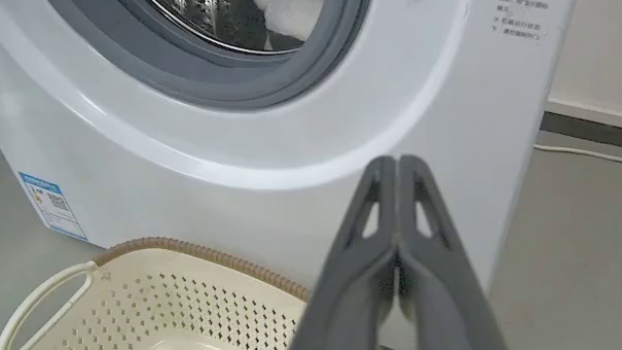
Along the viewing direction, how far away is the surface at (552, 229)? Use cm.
roughly 74.4 centimeters

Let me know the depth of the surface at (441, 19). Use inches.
roughly 12.8 inches

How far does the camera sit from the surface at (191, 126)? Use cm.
roughly 51.6 centimeters

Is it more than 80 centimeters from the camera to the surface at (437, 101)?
no

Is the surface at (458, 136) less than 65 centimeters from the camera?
yes

